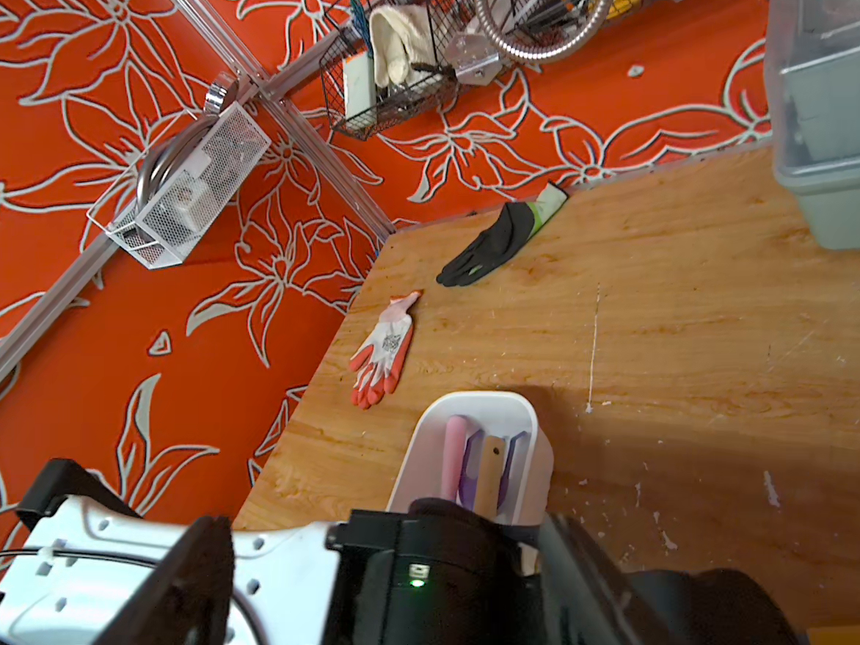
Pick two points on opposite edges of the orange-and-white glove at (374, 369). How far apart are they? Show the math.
Actual size: about 19.4 cm
Edge pixels: (364, 408), (395, 299)
Apparent size = sqrt((395 - 364)^2 + (408 - 299)^2) = 113 px
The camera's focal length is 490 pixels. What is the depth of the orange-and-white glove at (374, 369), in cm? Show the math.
Depth = focal length * actual size / apparent size = 490 * 19.4 / 113 = 84.1 cm
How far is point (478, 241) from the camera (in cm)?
85.7
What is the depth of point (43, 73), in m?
0.734
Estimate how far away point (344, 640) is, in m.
0.211
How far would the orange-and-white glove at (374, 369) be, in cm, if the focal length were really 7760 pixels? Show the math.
Depth = focal length * actual size / apparent size = 7760 * 19.4 / 113 = 1332.2 cm
